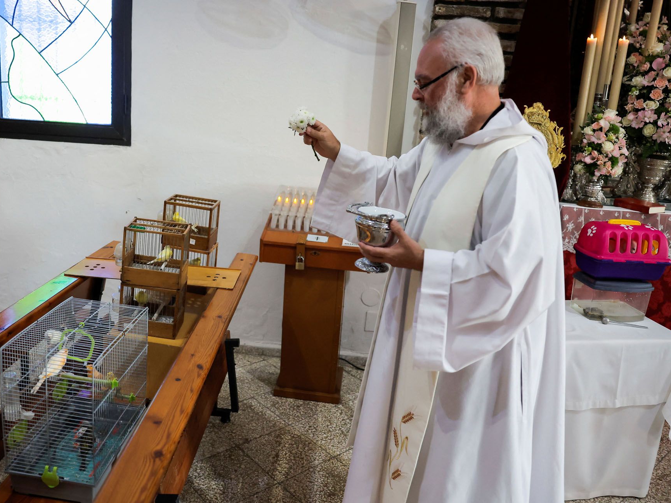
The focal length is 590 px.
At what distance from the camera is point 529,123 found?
3.49 metres

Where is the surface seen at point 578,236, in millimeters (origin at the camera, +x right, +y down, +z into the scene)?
(1400, -87, 3406)

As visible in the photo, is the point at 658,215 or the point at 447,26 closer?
the point at 447,26

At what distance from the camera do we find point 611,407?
272 cm

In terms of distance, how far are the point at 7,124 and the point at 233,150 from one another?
5.14 feet

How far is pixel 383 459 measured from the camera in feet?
6.97

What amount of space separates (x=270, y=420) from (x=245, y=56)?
2.30 m

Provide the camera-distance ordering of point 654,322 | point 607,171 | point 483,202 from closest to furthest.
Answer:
point 483,202, point 654,322, point 607,171

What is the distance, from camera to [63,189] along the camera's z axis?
13.3ft

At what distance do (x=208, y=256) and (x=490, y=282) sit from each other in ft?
5.73

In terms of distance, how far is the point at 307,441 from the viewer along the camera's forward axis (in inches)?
126

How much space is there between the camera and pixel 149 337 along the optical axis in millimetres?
2281

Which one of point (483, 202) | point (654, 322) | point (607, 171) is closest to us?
point (483, 202)

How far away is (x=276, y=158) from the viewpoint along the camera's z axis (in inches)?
155

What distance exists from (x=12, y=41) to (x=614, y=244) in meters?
3.90

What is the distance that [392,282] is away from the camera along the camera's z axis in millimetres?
2084

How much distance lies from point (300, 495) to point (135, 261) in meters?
1.33

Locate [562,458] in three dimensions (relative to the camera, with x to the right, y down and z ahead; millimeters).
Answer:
(800, 731, 2086)

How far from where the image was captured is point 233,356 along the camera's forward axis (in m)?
3.59

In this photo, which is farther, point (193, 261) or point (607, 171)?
point (607, 171)

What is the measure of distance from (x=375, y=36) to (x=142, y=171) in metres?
1.80

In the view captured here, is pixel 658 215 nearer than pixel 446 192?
No

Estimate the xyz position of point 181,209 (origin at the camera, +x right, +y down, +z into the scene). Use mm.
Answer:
(-976, -268, 3683)
